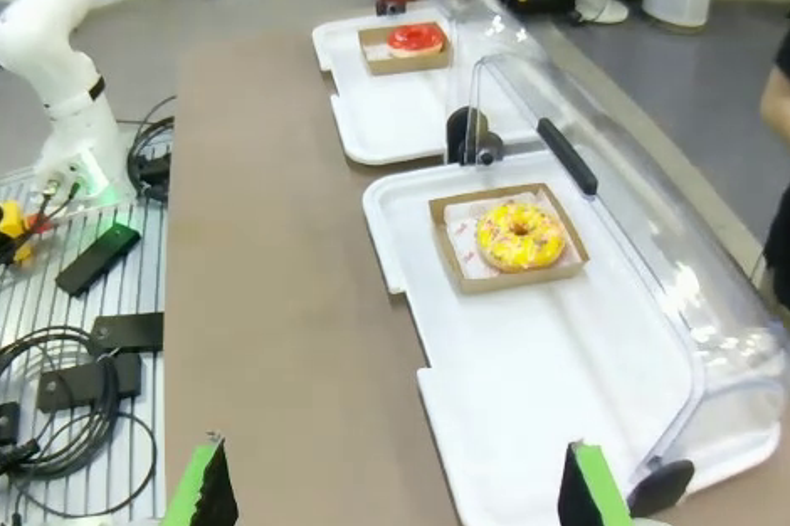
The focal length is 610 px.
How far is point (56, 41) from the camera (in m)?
0.796
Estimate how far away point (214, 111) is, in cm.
92.3
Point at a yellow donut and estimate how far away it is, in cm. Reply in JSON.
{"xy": [518, 236], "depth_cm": 62.7}
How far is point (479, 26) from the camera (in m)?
0.655
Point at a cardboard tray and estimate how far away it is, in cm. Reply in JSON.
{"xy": [555, 273], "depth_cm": 60.4}
